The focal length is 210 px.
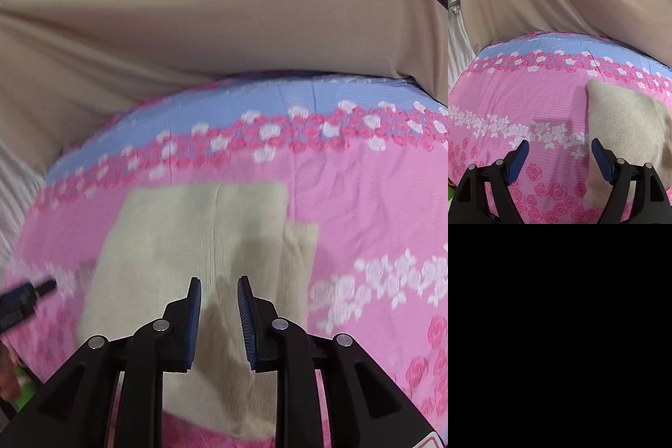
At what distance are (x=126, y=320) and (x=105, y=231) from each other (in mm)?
228

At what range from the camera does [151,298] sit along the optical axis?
0.174m

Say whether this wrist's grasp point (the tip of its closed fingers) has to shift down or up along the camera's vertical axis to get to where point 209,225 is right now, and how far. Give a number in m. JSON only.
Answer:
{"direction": "up", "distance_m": 0.040}

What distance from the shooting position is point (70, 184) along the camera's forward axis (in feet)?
1.607

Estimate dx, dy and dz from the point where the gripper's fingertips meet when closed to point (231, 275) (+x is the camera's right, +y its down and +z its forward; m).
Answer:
(0.008, -0.001, 0.037)

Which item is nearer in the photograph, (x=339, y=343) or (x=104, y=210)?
(x=339, y=343)

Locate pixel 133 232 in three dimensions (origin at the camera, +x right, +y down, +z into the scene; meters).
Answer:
(-0.102, 0.009, 0.229)

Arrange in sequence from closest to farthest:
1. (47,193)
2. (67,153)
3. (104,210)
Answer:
(104,210) < (47,193) < (67,153)

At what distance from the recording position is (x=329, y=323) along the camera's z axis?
179 mm

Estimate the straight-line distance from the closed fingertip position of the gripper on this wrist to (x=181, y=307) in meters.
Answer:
0.041

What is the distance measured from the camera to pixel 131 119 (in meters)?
0.559

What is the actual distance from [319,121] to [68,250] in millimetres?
537

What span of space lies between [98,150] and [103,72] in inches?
9.43

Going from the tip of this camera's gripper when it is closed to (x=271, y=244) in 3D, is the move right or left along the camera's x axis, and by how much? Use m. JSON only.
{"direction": "right", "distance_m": 0.040}

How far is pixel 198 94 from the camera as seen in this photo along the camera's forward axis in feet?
1.668

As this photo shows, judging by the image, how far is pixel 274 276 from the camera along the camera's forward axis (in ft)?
0.519

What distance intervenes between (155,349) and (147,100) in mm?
721

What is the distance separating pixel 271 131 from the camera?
1.092 feet

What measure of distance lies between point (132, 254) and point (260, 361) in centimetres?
18.4

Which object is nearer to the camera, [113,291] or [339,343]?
[339,343]

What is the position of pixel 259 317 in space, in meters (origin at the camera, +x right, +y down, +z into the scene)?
(0.015, 0.039, 0.082)

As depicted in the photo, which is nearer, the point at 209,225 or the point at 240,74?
the point at 209,225

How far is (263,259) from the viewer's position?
0.163m

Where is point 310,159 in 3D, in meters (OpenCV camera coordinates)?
(0.126, -0.095, 0.283)

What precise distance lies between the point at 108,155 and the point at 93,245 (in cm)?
27.2

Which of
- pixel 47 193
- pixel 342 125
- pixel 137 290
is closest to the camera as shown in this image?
pixel 137 290

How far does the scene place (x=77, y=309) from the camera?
0.922 ft
